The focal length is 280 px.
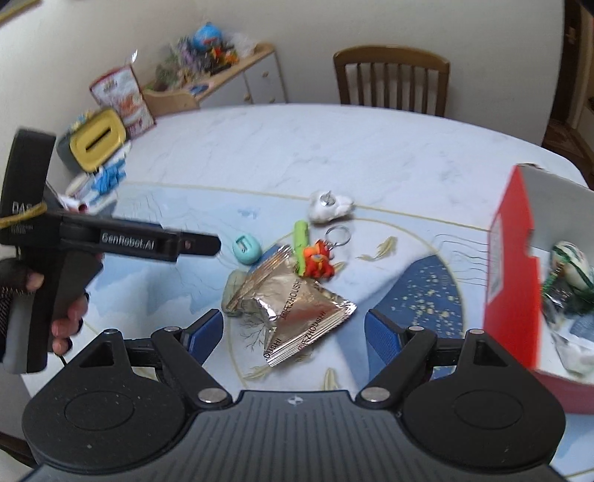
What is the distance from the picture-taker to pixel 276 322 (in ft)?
0.77

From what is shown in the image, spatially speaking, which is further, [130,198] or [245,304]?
[130,198]

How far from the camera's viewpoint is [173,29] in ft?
2.73

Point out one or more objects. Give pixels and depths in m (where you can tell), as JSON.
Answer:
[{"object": "green-and-white ball", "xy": [570, 257]}, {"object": "white lumpy charm", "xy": [329, 206], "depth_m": 0.331}, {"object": "pale blue patterned mat", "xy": [156, 219]}, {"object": "orange figure keychain", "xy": [317, 261], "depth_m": 0.285}, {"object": "metal ring", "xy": [337, 234]}, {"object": "green stick-shaped toy", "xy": [300, 244], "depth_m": 0.314}]

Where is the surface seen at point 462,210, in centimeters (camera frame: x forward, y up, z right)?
(31.9, 5.0, 22.3)

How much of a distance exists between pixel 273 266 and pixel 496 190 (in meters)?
0.34

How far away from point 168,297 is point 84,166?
557 mm

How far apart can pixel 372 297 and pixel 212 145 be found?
1.490 ft

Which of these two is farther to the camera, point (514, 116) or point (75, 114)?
point (514, 116)

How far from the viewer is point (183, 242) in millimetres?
195

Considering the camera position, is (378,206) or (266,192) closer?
(378,206)

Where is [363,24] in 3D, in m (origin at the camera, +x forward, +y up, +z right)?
(0.821, 0.896, 0.278)

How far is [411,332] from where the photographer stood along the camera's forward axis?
0.296 feet

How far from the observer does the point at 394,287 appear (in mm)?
275

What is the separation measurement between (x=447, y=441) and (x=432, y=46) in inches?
48.75

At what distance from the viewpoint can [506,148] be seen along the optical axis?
15.03 inches

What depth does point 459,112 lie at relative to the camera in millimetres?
965

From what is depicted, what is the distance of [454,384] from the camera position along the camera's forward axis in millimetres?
54
